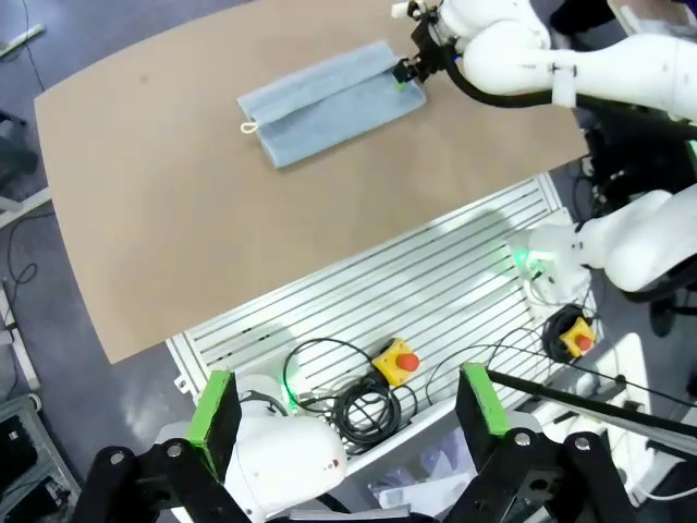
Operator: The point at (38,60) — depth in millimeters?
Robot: About 1369 millimeters.
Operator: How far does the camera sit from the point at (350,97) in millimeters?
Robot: The camera is 743 millimeters from the point at (350,97).
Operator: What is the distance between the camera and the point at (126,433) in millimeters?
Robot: 1409 millimeters.
